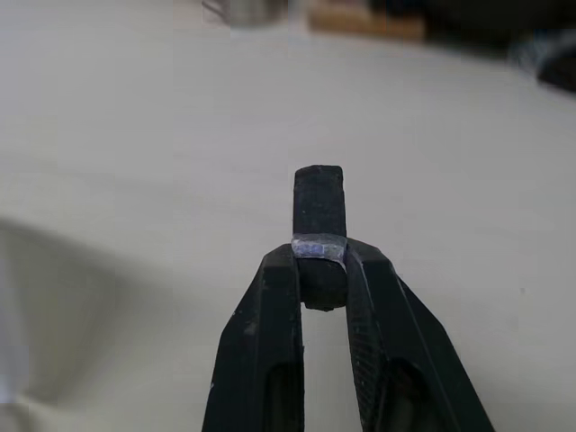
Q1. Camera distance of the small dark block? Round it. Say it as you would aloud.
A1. Ten centimetres

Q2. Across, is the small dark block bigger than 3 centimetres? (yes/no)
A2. No

